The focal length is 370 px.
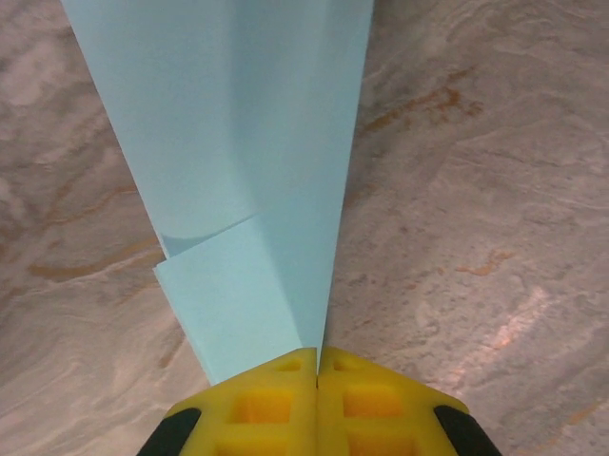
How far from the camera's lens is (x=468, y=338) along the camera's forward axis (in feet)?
0.341

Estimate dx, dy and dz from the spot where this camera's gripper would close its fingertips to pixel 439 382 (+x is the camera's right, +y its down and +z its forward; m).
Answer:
(0.035, 0.008, 0.011)

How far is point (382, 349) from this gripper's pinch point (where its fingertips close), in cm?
2.3

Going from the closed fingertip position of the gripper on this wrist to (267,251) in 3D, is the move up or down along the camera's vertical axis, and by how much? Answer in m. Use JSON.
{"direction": "up", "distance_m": 0.029}

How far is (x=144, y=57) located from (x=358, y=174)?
0.074 metres

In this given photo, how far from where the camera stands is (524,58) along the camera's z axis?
10.8 cm

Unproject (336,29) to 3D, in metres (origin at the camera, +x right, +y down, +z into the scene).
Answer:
(0.008, -0.060, 0.111)

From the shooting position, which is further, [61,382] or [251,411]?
[61,382]

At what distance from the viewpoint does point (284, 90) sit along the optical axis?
11.0 cm

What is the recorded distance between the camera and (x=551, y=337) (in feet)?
0.338

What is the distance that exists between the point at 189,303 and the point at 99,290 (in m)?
0.029

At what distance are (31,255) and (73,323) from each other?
2.5 cm

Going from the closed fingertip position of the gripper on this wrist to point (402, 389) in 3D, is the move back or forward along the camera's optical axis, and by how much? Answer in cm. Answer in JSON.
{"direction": "back", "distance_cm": 2.4}

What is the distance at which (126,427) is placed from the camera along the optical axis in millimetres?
108

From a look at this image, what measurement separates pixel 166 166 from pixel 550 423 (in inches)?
5.15

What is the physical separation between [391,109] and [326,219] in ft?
0.124

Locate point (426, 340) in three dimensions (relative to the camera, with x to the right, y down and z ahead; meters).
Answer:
(0.033, 0.032, 0.105)

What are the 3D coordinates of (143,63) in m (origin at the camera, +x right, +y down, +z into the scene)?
(-0.051, -0.050, 0.113)

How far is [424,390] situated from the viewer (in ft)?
0.223

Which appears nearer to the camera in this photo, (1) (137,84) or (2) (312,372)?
(2) (312,372)

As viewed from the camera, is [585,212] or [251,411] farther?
[585,212]

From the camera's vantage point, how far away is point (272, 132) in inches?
4.29

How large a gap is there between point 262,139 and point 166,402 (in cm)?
8.2

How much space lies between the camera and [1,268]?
0.371 feet

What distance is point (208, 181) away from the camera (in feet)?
0.357
